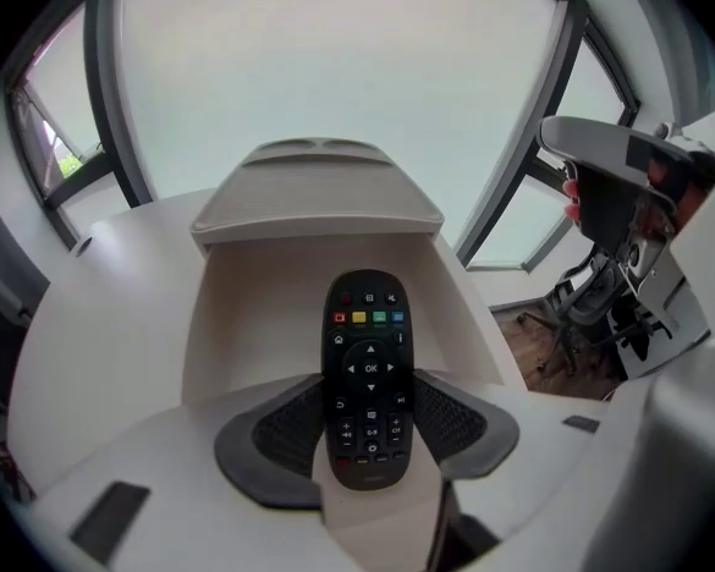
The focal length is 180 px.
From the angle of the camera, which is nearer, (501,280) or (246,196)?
(246,196)

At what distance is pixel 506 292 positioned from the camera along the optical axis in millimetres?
1159

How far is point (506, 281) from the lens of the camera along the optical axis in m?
1.216

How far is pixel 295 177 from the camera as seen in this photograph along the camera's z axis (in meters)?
0.169

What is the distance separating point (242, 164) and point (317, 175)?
0.331 feet

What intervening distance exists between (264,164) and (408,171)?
0.694m

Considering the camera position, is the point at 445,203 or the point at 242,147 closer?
the point at 242,147

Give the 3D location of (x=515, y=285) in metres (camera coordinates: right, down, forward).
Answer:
(1.272, -0.004, 1.207)

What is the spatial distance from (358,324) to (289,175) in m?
0.174

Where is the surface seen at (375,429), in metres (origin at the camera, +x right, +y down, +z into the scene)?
(0.009, 0.076, 0.083)

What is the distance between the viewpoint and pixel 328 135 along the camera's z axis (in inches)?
21.55

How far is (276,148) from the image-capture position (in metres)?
0.214

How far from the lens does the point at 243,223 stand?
0.394ft

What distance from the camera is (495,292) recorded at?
114.9cm

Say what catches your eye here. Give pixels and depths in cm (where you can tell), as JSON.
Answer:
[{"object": "tray lid", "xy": [315, 199], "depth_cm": 14.6}, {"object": "remote control", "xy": [368, 369], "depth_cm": 8.6}, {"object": "beige container", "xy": [236, 328]}]

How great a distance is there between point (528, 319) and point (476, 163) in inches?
49.10

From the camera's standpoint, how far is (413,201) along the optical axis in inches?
6.41

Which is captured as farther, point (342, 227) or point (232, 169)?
point (232, 169)
